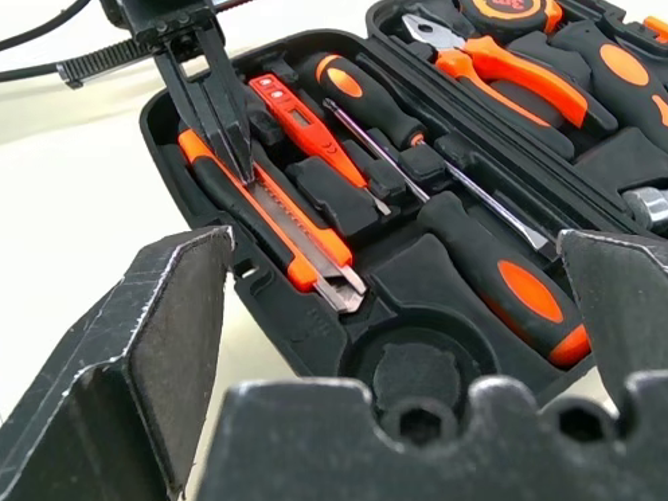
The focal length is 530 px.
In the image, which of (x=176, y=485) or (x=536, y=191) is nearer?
(x=176, y=485)

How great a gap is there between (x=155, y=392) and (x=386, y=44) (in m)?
0.286

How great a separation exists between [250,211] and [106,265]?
78mm

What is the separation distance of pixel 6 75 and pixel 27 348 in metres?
0.210

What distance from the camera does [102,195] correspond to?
287 mm

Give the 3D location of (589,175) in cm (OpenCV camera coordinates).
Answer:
(12.1, -3.6, 24.2)

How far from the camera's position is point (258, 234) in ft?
0.780

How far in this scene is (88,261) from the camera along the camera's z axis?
0.264 metres

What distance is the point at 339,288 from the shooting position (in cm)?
22.7

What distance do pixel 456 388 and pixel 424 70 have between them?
180 mm

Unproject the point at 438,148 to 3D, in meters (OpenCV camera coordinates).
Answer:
(0.054, -0.053, 0.268)

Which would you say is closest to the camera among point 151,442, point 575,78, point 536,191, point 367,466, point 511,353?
point 367,466

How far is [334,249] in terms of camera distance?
0.232 meters

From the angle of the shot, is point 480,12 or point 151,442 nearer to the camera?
point 151,442

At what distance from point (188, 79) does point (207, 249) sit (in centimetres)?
18.6

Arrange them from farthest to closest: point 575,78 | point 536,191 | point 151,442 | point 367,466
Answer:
point 575,78
point 536,191
point 151,442
point 367,466

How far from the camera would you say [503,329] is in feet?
0.661

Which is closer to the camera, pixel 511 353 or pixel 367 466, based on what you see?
pixel 367 466

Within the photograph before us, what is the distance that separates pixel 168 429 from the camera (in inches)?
2.70

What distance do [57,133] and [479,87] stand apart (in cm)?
24.8

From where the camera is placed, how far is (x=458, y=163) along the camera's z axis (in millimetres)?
260

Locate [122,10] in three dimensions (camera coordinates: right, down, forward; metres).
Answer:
(-0.092, -0.106, 0.231)

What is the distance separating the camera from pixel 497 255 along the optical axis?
218 mm
